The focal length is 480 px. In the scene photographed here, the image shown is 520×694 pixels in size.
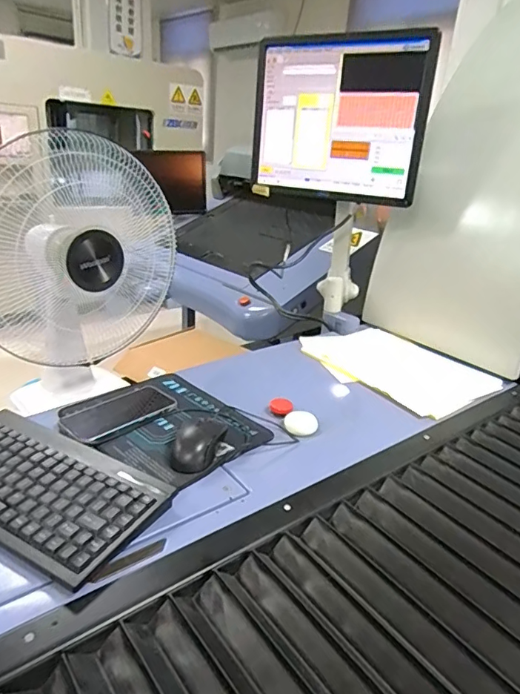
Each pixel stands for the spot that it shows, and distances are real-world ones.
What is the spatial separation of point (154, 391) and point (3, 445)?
0.237 m

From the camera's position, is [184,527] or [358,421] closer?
[184,527]

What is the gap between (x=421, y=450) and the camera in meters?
0.693

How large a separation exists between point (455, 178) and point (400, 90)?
0.697ft

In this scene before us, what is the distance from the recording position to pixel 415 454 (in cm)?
68.1

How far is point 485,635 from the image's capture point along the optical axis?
43.5 cm

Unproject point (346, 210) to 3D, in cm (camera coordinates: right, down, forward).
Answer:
(18.9, -29.8, 105.4)

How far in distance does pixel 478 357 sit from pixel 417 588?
23.64 inches

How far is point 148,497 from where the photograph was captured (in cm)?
51.7

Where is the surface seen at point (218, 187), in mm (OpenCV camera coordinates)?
(-224, -865, 2617)

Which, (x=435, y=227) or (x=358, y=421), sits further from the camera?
(x=435, y=227)

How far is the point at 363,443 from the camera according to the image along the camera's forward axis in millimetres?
693

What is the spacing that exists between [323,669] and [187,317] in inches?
83.41

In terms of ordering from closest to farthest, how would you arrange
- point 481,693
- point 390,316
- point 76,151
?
point 481,693 < point 76,151 < point 390,316

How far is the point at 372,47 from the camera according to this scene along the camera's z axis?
90.9 centimetres

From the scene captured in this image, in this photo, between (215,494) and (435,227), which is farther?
(435,227)

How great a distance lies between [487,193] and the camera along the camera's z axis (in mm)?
960

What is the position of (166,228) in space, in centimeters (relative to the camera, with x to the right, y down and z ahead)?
(-24.3, -30.6, 124.6)

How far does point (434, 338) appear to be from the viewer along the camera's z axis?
3.397 ft

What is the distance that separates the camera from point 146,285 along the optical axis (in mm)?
1250

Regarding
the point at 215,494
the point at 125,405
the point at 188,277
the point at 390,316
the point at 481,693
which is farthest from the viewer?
the point at 188,277

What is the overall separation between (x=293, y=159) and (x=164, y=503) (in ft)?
2.669

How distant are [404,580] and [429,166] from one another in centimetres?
84.1
